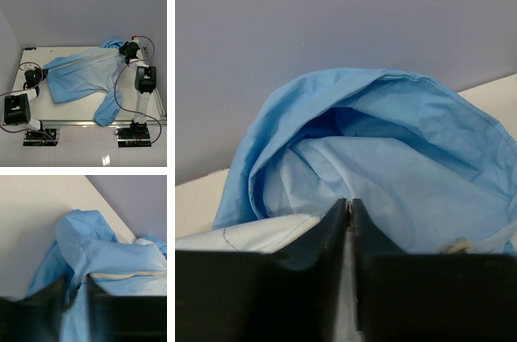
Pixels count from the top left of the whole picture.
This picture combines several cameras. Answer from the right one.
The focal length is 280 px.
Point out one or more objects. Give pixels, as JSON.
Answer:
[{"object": "hood", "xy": [418, 149]}]

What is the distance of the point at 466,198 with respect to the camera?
198 mm

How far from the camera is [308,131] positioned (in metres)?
0.202

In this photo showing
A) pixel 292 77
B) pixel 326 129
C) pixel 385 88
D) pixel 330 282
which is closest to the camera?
pixel 330 282

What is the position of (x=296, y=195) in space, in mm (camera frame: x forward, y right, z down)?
(186, -32, 16)

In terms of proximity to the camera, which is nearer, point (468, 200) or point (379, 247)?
point (379, 247)

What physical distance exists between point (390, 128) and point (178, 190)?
0.373 metres

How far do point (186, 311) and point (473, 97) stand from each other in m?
0.278

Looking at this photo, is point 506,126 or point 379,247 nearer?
point 379,247

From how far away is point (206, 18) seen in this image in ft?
0.639

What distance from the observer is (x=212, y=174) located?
0.406 m

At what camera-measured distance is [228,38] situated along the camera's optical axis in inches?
8.27

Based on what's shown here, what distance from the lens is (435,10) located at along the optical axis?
194 millimetres

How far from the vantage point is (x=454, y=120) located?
0.632ft

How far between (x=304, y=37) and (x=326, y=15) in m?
0.025

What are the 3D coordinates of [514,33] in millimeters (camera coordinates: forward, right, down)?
(210, 131, -107)

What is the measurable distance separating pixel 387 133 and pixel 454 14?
0.097 meters

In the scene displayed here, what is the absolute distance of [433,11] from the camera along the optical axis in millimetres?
195
